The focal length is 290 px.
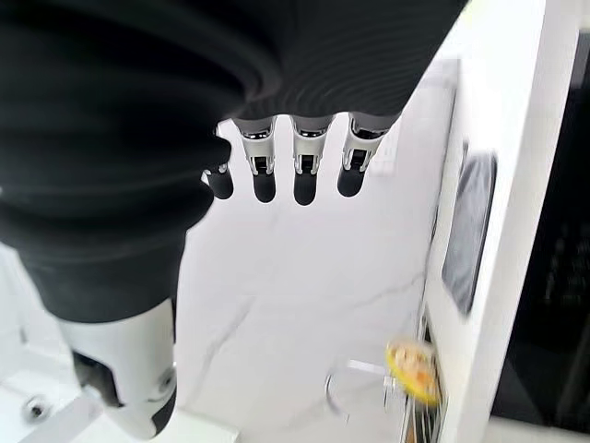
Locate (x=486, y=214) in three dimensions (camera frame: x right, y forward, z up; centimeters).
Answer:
(27.0, 38.1, 2.9)

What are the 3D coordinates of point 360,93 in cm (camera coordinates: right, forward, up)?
(2.4, 8.5, 4.2)

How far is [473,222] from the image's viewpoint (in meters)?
0.43

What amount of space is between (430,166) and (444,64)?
0.25 m

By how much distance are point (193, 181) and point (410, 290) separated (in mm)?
939

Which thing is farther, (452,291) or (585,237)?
(452,291)

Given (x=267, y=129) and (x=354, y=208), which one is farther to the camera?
(x=354, y=208)

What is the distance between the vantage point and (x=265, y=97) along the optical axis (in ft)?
0.27

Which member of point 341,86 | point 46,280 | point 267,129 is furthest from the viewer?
point 267,129

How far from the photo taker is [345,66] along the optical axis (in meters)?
0.07

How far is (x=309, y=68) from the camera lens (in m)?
0.07

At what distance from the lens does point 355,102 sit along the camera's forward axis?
0.09 metres

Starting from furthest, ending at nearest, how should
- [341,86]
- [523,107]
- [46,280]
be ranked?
[523,107]
[341,86]
[46,280]

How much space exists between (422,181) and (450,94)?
0.22 metres

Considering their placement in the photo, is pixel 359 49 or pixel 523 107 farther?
pixel 523 107

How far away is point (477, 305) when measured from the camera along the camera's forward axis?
15.97 inches

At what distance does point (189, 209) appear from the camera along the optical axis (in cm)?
6.7

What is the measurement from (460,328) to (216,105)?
1.624ft

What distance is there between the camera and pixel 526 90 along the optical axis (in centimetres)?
32.6

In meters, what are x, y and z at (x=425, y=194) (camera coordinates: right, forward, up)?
(0.405, 0.810, 0.118)

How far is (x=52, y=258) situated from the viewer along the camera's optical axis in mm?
53

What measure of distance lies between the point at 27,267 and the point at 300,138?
124 millimetres

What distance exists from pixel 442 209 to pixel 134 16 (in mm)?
801
